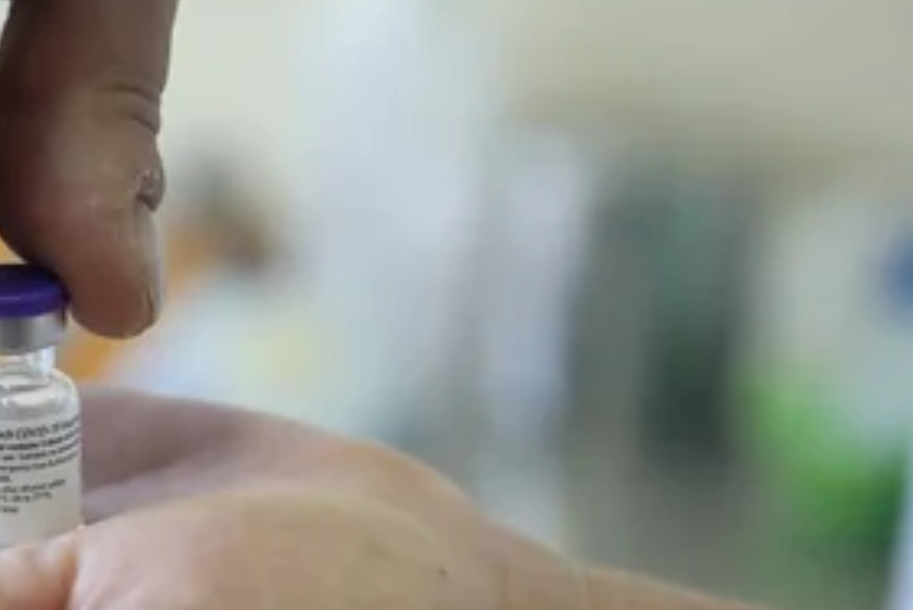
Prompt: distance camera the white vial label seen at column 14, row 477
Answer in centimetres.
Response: approx. 40.5 cm

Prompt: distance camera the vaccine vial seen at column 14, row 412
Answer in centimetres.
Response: approx. 40.9 cm

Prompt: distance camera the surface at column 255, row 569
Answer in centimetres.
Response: approx. 37.4 cm

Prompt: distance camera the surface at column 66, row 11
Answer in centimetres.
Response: approx. 40.1 cm

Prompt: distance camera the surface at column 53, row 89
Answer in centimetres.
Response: approx. 40.0 cm

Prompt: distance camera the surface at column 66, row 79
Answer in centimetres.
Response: approx. 40.0 cm

